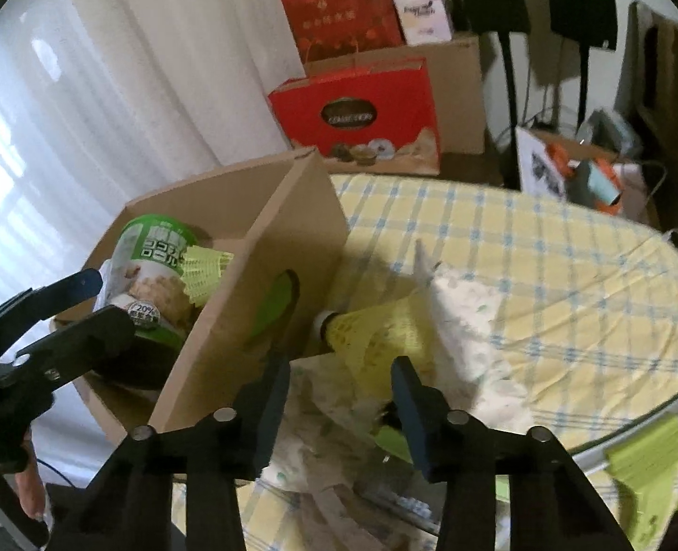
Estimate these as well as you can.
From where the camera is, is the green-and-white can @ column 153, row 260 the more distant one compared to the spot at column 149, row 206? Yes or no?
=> No
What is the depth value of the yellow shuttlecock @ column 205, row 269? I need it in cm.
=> Roughly 23.9 centimeters from the viewpoint.
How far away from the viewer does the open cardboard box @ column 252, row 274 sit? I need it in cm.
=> 15.7 centimeters from the camera.
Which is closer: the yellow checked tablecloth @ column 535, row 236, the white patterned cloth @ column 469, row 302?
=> Looks like the white patterned cloth.
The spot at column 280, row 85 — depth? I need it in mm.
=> Looks like 540 millimeters.
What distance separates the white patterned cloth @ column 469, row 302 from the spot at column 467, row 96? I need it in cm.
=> Roughly 52.4 centimeters.
